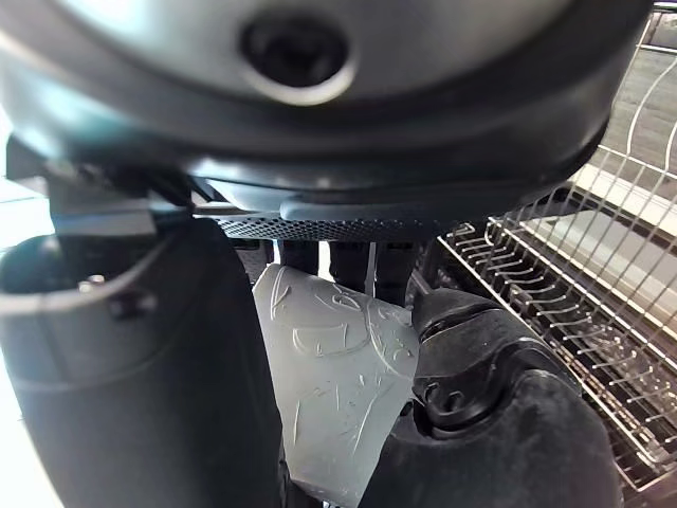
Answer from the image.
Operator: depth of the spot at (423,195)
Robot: The depth is 6.1 centimeters.
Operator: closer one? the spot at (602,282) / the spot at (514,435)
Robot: The spot at (514,435) is the nearer one.
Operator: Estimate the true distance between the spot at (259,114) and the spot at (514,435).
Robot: I get 7.8 centimeters.
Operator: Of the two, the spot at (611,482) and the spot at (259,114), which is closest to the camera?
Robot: The spot at (259,114) is closer to the camera.
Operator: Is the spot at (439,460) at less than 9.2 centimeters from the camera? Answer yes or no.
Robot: Yes
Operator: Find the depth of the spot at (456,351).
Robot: That's 8.7 centimeters.
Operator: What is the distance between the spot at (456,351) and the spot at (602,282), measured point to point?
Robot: They're about 46.6 centimeters apart.
